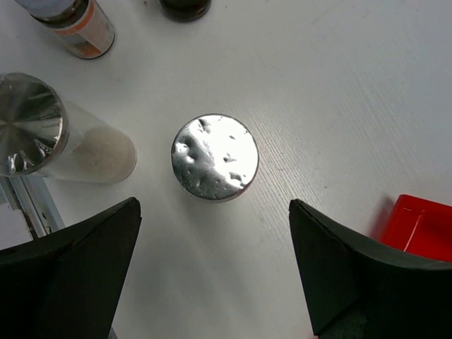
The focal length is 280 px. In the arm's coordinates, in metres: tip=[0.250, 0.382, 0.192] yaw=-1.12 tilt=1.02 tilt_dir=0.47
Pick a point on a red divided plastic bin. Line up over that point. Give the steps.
Red divided plastic bin: at (429, 215)
Spot straight below the gripper: (216, 205)
Error right in the image ≈ 0.206 m
Error up in the image ≈ -0.006 m
Image right, in the arm's axes = (cos(yaw), sin(yaw)) = (cos(-1.12), sin(-1.12)) = (0.436, -0.900)
Image up, in the arm's axes = (-sin(yaw), cos(yaw)) = (0.900, 0.436)
Move = error right × image right + error up × image up = 0.206 × (0.436, -0.900) + (-0.006) × (0.900, 0.436) = (0.084, -0.188) m
New position = tip + move = (0.250, 0.382) + (0.084, -0.188) = (0.334, 0.194) m
Length of the move = √(0.084² + (-0.188)²) = 0.206 m
Lined up before moving (within 0.02 m)? 0.206 ≥ 0.02, so no
